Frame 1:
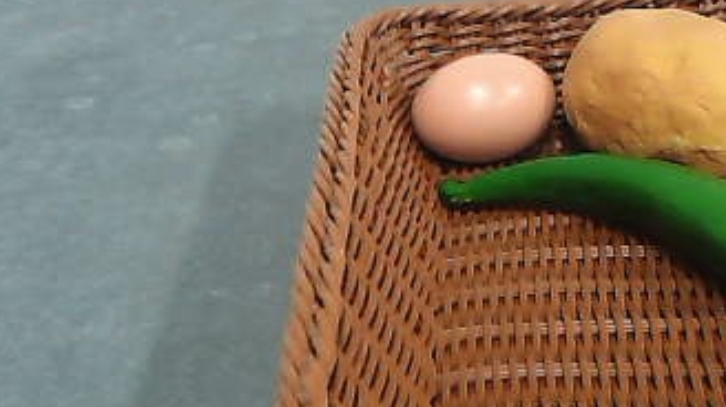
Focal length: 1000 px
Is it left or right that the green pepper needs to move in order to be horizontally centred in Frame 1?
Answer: left
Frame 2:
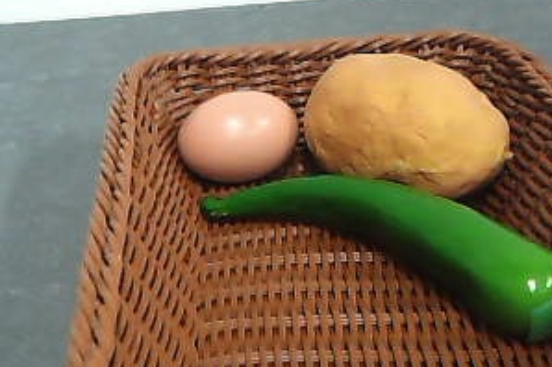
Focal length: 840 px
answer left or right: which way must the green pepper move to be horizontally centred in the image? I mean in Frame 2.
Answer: left
